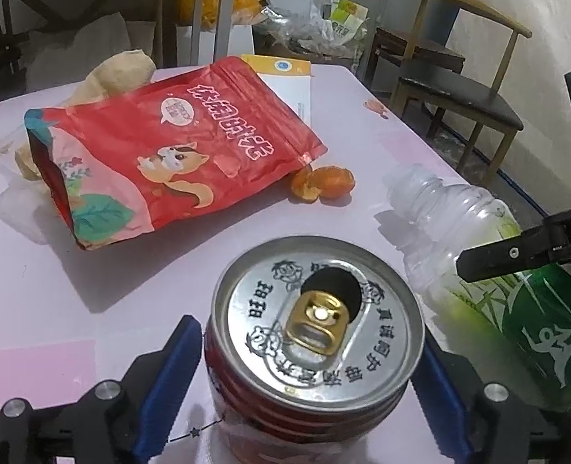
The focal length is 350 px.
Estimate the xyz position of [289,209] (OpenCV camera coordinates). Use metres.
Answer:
(0.003, -0.017, 0.264)

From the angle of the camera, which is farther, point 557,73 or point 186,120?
point 557,73

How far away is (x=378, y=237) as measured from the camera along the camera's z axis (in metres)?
0.254

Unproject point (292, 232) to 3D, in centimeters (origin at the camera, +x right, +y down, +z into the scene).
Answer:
(0.5, 0.1, 24.5)

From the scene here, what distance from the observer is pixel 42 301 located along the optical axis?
0.173 metres

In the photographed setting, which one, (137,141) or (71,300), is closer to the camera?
(71,300)

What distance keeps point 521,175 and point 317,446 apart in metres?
1.633

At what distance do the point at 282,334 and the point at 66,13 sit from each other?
178.5cm

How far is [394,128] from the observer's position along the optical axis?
404 mm

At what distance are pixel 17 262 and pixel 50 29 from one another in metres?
1.639

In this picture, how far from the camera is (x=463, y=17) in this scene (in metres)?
1.373

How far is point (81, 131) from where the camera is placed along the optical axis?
8.28 inches

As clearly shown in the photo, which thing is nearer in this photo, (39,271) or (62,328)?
(62,328)

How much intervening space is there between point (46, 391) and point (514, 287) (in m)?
0.267

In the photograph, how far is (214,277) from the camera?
0.683 ft

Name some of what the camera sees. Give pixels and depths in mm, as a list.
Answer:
- pink table [16, 309]: 164 mm
- red can [314, 365]: 83 mm
- red snack bag [168, 151]: 239 mm

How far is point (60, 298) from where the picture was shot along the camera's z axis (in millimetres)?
177

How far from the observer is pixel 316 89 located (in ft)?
1.461
